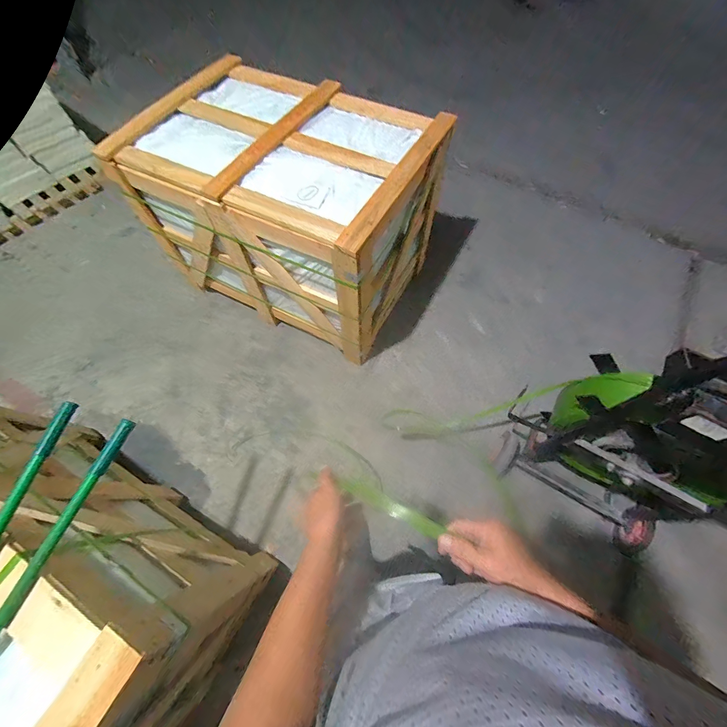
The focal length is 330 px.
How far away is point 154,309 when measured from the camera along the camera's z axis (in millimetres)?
1840

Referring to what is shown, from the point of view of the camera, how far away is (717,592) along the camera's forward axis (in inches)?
59.13

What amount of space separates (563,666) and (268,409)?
142.2 centimetres

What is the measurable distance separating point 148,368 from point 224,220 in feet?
3.182

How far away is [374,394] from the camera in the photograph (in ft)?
5.210

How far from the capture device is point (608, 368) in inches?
39.44

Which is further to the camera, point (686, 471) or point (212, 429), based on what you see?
point (212, 429)

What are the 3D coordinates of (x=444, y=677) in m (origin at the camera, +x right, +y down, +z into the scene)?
(0.049, 0.191, 0.199)

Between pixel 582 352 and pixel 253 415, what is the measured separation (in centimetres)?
187.8

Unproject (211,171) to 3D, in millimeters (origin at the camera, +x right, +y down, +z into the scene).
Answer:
(-576, -726, 1242)

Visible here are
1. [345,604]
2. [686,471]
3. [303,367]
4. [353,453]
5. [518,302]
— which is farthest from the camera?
[518,302]

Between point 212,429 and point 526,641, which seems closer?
point 526,641

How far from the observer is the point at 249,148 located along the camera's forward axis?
3.868 feet

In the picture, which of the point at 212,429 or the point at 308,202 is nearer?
the point at 308,202

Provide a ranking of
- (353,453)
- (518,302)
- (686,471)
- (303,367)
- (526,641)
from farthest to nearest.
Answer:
1. (518,302)
2. (303,367)
3. (353,453)
4. (686,471)
5. (526,641)

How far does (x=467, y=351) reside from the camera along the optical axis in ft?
5.816

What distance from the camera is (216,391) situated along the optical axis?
1579 mm

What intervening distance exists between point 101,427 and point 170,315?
0.646 meters

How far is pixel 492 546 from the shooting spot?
0.391 meters

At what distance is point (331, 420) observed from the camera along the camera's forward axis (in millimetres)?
1464

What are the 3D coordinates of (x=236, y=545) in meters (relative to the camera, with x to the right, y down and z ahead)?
(-0.477, 0.684, 1.232)

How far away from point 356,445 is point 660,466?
1035 mm

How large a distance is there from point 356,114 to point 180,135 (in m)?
0.721
